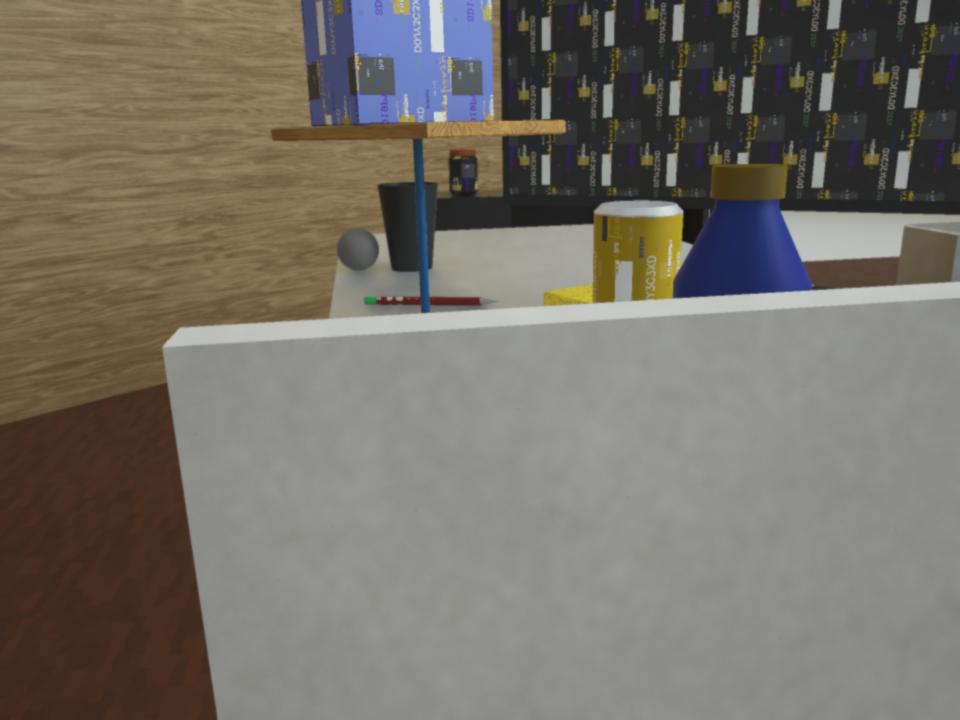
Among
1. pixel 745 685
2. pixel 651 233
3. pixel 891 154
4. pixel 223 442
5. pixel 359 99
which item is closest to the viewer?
pixel 223 442

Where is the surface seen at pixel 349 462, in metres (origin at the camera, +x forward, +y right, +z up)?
(0.207, -0.035, -0.028)

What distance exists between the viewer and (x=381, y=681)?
228 millimetres

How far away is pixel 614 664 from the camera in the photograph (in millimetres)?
239

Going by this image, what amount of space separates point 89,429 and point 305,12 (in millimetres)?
2685

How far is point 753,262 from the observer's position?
31.3cm

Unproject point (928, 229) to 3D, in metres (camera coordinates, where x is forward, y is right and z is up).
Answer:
(1.655, 0.964, 0.281)

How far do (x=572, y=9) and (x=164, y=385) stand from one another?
2860 mm

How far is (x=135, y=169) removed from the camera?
300.9 cm

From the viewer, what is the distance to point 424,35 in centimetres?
43.3

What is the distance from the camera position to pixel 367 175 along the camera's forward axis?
150.37 inches

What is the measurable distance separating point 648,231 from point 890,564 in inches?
9.74

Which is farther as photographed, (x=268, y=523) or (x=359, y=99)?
(x=359, y=99)

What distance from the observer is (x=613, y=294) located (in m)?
0.463

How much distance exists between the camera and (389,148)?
3.888m

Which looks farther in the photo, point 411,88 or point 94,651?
point 94,651

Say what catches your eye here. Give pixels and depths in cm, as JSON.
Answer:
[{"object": "monitor", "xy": [734, 101], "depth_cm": 73.4}, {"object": "pen", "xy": [433, 300], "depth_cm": 82.3}]

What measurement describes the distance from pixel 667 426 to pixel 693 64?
2.048 ft
